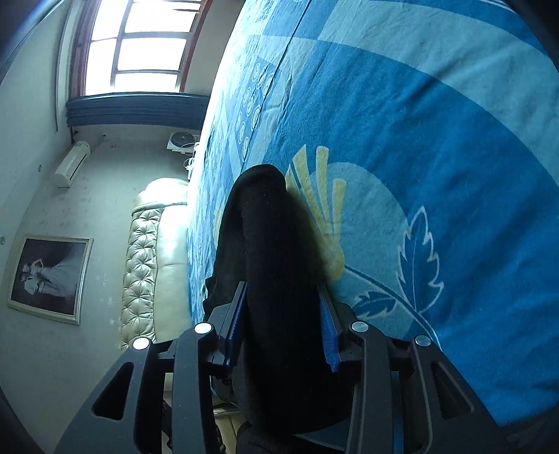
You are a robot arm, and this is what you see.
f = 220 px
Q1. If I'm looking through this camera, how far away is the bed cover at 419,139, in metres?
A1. 0.060 m

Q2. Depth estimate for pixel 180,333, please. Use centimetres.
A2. 108.0 cm

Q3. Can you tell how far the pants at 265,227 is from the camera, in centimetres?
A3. 11.6 cm

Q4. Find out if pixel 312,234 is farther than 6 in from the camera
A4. No

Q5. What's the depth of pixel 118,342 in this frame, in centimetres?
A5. 106.9 cm

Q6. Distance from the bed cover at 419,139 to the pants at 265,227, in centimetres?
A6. 8.7 cm

